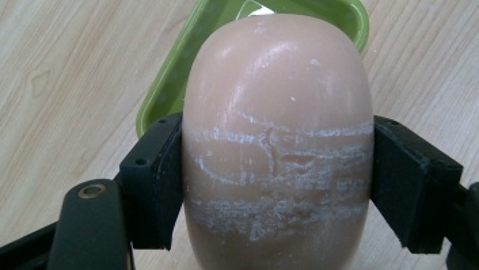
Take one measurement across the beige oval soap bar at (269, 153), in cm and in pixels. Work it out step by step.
Real span ≈ 4.8 cm
Edges: (183, 153), (372, 153)
Span in pixels = 372 - 183 = 189 px
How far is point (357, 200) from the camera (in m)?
0.07
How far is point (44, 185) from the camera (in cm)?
20.0
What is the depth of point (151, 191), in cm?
6.6
